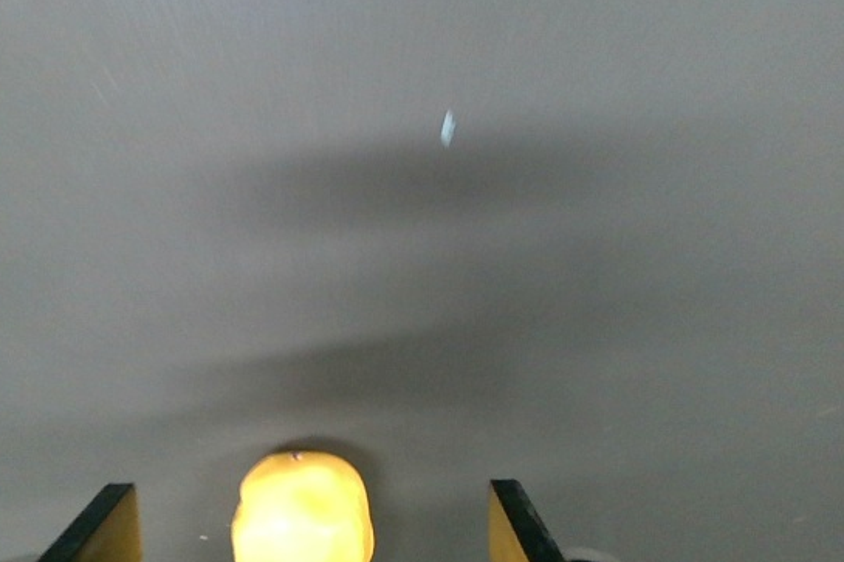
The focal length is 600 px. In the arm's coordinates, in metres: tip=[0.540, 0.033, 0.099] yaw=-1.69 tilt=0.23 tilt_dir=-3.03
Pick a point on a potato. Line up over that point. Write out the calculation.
Potato: at (302, 551)
Spot straight below the gripper: (316, 360)
Error right in the picture ≈ -0.008 m
Error up in the picture ≈ -0.061 m
Picture right, in the arm's axes = (cos(yaw), sin(yaw)) = (cos(-1.69), sin(-1.69)) = (-0.119, -0.993)
Picture up, in the arm's axes = (-sin(yaw), cos(yaw)) = (0.993, -0.119)
Move = error right · picture right + error up · picture up = -0.008 · (-0.119, -0.993) + (-0.061) · (0.993, -0.119) = (-0.060, 0.015) m
New position = tip + move = (0.540, 0.033) + (-0.060, 0.015) = (0.480, 0.048) m
Length of the move = √((-0.060)² + 0.015²) = 0.062 m
Lined up already (within 0.02 m)? 0.062 ≥ 0.02, so no
